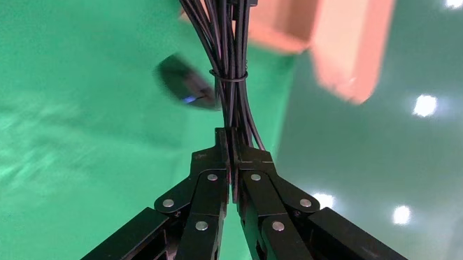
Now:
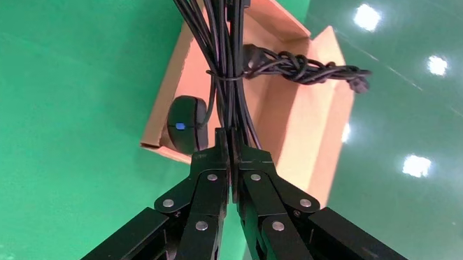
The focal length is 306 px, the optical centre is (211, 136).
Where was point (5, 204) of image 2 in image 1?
[65, 55]
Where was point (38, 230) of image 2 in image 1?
[97, 82]
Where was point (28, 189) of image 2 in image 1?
[84, 41]
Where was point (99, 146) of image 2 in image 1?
[145, 4]
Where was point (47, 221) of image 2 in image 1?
[104, 74]
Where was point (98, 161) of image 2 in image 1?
[145, 18]
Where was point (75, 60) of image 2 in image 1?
out of view
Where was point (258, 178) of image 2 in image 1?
on the gripper
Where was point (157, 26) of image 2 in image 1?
out of view
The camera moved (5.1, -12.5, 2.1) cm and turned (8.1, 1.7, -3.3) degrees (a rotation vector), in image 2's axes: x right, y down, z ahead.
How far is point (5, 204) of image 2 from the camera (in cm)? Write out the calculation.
Match in image 1: (65, 55)
Lens distortion: small
Without the rotation = (65, 55) rotated by (-8.1, -1.7, 3.3) degrees = (62, 91)
Disparity in y = 91 - 204 = -113 px
Pixels from centre = 91 - 136 = -45 px
Depth = (focal length * move down - pixels from centre * move ahead) / disparity = (306 * (-12.5) - (-45) * 2.1) / (-113) = (-3825 - (-94.5)) / (-113) = -3730.5 / (-113) = 33.0 cm
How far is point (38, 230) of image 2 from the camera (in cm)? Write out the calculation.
Match in image 1: (97, 82)
Lens distortion: small
Without the rotation = (97, 82) rotated by (-8.1, -1.7, 3.3) degrees = (91, 119)
Disparity in y = 119 - 230 = -111 px
Pixels from centre = 119 - 136 = -17 px
Depth = (focal length * move down - pixels from centre * move ahead) / disparity = (306 * (-12.5) - (-17) * 2.1) / (-111) = (-3825 - (-35.7)) / (-111) = -3789.3 / (-111) = 34.1 cm
